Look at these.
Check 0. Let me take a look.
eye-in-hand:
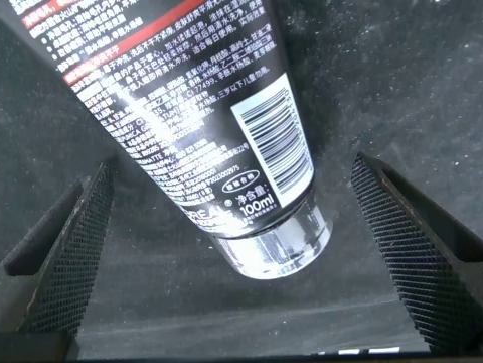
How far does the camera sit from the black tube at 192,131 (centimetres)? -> Approx. 9.1 cm.
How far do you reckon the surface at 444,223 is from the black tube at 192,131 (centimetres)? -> Approx. 7.2 cm.
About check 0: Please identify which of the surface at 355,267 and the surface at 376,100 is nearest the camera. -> The surface at 376,100.
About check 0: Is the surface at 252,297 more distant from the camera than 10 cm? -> Yes.
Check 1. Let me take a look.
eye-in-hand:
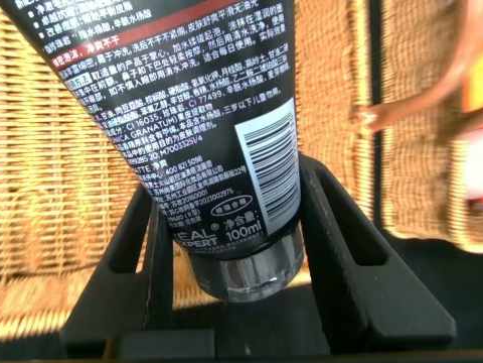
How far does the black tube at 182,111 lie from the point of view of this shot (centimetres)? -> Approx. 6.8 cm.
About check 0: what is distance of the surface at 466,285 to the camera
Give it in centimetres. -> Approx. 7.5 cm.
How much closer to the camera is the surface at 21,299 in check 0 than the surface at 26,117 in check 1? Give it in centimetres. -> 12.0 cm.
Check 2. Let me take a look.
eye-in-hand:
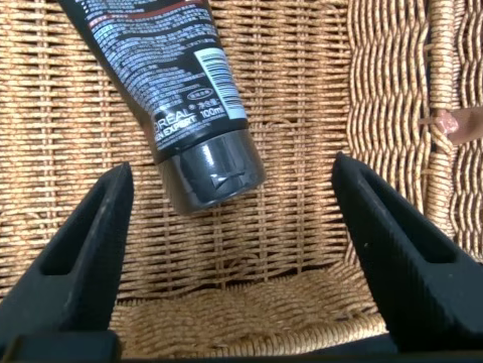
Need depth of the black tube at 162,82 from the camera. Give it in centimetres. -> Approx. 13.4 cm.
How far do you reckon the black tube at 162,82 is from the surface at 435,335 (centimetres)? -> Approx. 12.1 cm.
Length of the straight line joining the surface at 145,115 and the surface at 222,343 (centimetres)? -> Approx. 10.5 cm.
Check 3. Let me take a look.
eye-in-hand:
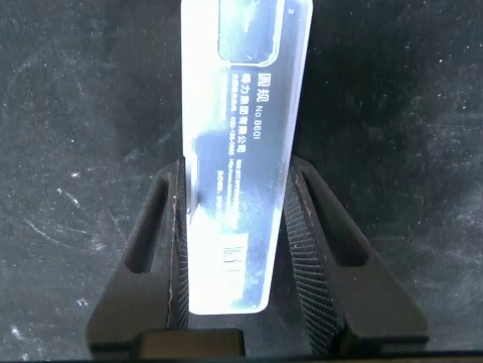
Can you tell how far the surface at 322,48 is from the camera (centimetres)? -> Approx. 10.1 cm.
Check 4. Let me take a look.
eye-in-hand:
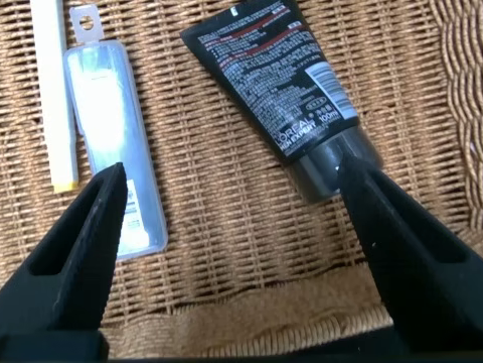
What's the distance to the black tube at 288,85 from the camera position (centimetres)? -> Approx. 17.8 cm.
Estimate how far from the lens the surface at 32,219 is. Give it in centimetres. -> Approx. 18.8 cm.
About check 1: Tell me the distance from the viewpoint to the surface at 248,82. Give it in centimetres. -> Approx. 6.8 cm.
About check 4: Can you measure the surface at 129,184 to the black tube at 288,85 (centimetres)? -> Approx. 10.5 cm.
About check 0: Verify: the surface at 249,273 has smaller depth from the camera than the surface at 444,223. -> No.
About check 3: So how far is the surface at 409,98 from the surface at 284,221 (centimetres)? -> Approx. 6.0 cm.
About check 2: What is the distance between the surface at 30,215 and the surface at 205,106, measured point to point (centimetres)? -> Approx. 10.2 cm.
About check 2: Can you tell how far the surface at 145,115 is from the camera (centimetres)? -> Approx. 13.9 cm.
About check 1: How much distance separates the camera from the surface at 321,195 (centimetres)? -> Approx. 10.1 cm.
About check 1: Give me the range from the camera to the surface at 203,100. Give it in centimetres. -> Approx. 6.8 cm.
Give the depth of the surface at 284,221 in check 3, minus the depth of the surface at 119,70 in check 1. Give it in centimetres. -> 6.7 cm.
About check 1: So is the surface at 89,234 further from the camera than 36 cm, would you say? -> No.
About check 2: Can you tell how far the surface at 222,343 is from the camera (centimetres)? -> Approx. 14.1 cm.
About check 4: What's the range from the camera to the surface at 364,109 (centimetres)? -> Approx. 22.3 cm.
